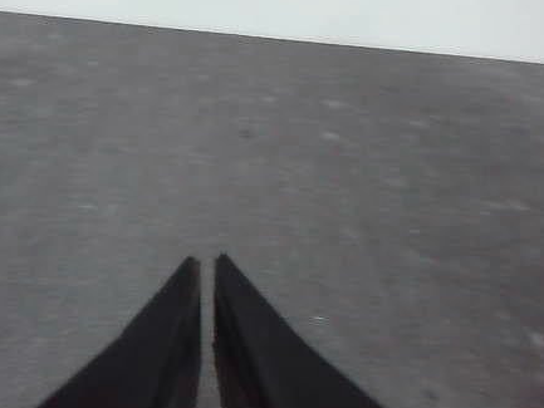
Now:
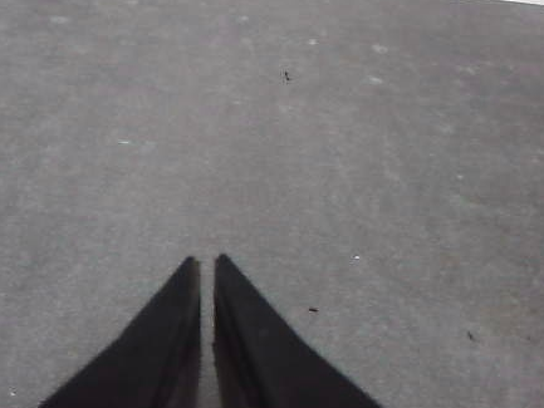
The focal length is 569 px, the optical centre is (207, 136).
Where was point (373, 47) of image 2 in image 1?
[328, 102]
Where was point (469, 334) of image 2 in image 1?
[428, 393]
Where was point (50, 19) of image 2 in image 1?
[11, 82]
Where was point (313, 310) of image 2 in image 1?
hidden
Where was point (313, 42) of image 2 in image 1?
[271, 99]
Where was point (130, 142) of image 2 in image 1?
[91, 207]
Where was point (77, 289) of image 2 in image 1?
[37, 365]
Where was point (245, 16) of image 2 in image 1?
[205, 75]
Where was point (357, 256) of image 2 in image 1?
[317, 317]
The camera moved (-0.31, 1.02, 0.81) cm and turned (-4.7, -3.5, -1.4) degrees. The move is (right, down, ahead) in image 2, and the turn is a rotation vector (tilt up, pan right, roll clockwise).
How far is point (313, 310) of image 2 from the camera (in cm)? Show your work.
Same point in image 1: hidden, so can't triangulate
Estimated depth ≈ 27.2 cm
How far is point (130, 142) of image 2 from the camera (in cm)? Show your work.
Same point in image 1: (91, 207)
Lens distortion: small
Corrected for the turn = (91, 207) rotated by (4.7, 3.5, 1.4) degrees = (126, 157)
Disparity in y = 157 − 142 = 15 px
Pixels from centre = 157 − 136 = 21 px
Depth = (focal length × move down − pixels from centre × move ahead) ÷ disparity = (569 × 1.02 − 21 × 0.81) ÷ 15 = (580.38 − 17.01) ÷ 15 = 563.37 ÷ 15 = 37.6 cm
